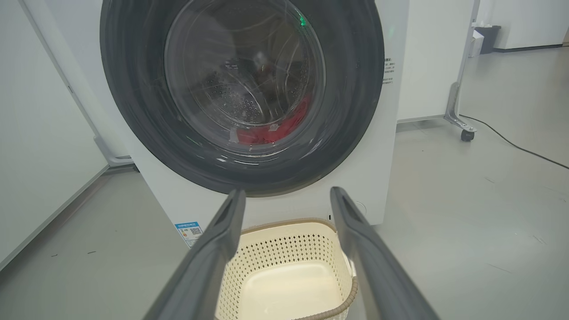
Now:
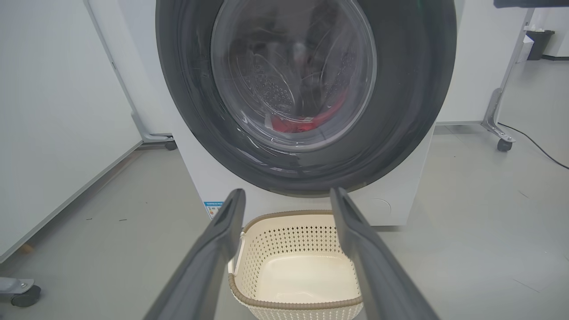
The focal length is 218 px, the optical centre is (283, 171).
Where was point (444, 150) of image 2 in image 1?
[413, 145]
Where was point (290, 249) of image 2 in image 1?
[270, 262]
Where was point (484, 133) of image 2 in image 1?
[448, 126]
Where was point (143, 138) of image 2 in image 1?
[109, 162]
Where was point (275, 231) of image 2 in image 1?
[253, 246]
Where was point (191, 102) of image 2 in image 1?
[149, 122]
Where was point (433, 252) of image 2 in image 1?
[412, 247]
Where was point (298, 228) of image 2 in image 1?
[277, 240]
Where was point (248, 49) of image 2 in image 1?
[205, 63]
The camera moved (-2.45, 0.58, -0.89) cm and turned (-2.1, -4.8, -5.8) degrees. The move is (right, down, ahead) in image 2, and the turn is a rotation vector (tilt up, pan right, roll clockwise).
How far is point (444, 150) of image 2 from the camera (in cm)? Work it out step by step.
Same point in image 1: (413, 145)
Lens distortion: small
Without the rotation = (413, 145) rotated by (2.1, 4.8, 5.8) degrees = (442, 150)
Shift in x = 442 - 444 = -2 px, too small to triangulate
Estimated depth ≈ 96.8 cm
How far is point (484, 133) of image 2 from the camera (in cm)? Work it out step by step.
Same point in image 1: (448, 126)
Lens distortion: too large to triangulate
Estimated depth ≈ 105.9 cm
